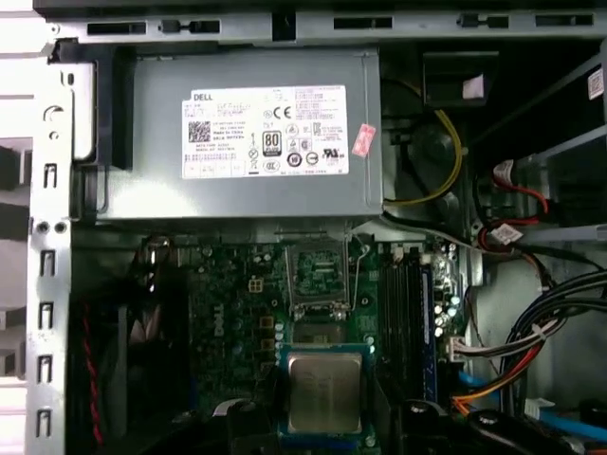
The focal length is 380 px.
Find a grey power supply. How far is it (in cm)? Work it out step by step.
Pixel: (252, 132)
Opposite edges: (133, 134), (379, 132)
Size in pixels = sqrt((379 - 133)^2 + (134 - 132)^2) = 246 px
Real size ≈ 11.5 cm
Distance from the camera = focal length * real size / size in pixels = 380 * 11.5 / 246 = 17.8 cm
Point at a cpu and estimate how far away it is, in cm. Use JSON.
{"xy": [322, 391], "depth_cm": 15.0}
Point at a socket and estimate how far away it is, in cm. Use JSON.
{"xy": [319, 275], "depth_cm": 31.3}
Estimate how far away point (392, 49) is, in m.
0.18
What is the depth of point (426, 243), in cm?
31.6
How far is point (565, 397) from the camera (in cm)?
32.5
